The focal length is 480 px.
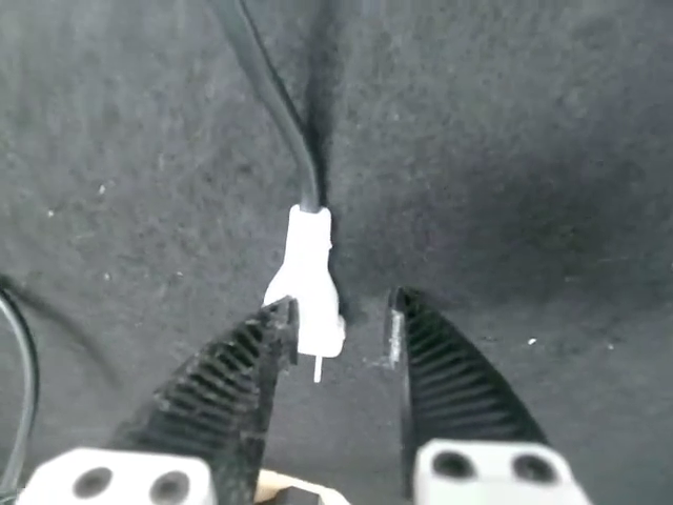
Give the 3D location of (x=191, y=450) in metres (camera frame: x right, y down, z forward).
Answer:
(-0.024, 0.035, 0.082)

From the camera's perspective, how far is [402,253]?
0.11 metres

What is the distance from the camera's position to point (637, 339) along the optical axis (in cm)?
12.1

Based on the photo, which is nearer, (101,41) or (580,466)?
(101,41)

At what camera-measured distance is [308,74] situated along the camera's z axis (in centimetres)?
9.1

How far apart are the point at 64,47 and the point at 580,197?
0.11 metres

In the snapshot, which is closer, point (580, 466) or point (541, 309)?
point (541, 309)

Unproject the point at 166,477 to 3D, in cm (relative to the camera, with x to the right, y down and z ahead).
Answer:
(-2.5, 3.6, 7.4)

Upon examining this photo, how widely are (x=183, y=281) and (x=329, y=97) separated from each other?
6.3 centimetres

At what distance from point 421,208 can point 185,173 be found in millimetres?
53

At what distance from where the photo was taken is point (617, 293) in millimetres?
113

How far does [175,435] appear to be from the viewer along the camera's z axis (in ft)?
0.28

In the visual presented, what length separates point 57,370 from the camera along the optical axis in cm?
15.5

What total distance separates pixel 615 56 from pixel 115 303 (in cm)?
13.0

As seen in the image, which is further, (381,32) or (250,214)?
(250,214)

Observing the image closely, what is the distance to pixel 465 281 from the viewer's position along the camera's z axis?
11.6cm

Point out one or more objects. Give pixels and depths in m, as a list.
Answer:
- plug (307, 282): 0.117 m

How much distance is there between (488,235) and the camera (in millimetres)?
108
